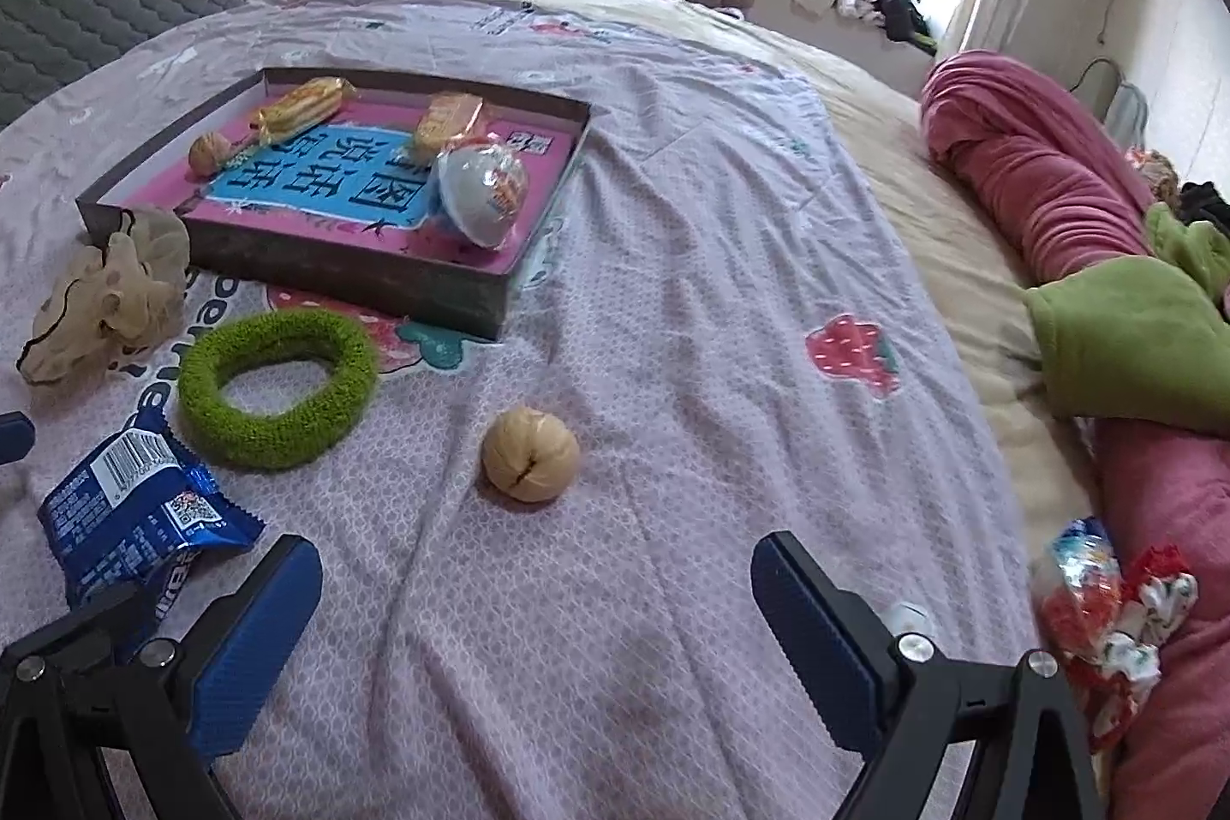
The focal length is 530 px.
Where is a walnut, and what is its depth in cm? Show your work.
Pixel: (529, 454)
Edge pixels: (488, 428), (570, 483)
Size in pixels = sqrt((570 - 488)^2 + (483 - 428)^2) = 99 px
Real size ≈ 3.3 cm
Depth = focal length * real size / size in pixels = 530 * 3.3 / 99 = 17.7 cm
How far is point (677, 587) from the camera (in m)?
0.16
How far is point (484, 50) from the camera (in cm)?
47.5
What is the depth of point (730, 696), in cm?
13.2
